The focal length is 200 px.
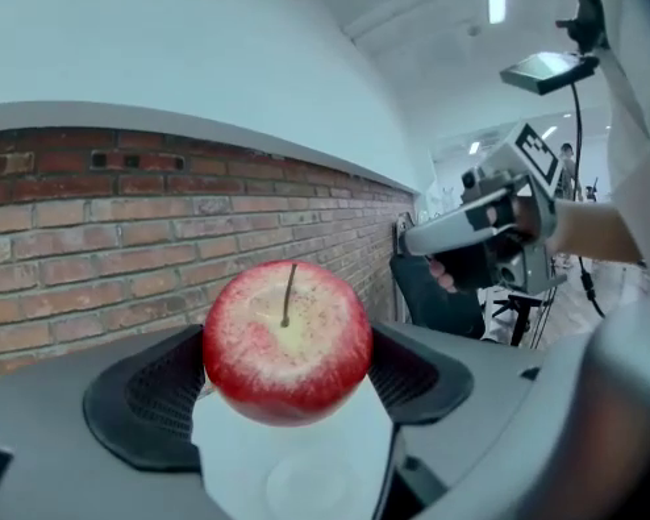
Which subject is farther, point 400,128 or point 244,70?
point 400,128

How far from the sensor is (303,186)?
773 mm

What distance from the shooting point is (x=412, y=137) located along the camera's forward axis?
8.839 ft

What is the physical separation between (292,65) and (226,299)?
890mm

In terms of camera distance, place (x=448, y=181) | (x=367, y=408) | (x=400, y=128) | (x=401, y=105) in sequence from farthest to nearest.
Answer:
(x=448, y=181), (x=401, y=105), (x=400, y=128), (x=367, y=408)

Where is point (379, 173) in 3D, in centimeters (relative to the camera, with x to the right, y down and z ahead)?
(36.0, -54.0, 118.2)

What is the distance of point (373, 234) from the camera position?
1373 mm

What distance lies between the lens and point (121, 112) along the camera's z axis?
0.180 m

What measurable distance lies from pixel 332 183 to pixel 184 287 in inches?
31.92

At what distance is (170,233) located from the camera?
1.224 ft

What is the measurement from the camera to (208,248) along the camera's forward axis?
0.456m

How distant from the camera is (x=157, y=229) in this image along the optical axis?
0.347 metres

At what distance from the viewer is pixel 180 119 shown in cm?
27.5

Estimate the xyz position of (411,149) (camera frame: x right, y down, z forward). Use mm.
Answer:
(1334, -1587, 2618)

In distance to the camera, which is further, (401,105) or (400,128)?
(401,105)

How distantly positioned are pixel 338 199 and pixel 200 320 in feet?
2.743

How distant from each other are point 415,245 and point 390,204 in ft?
5.835
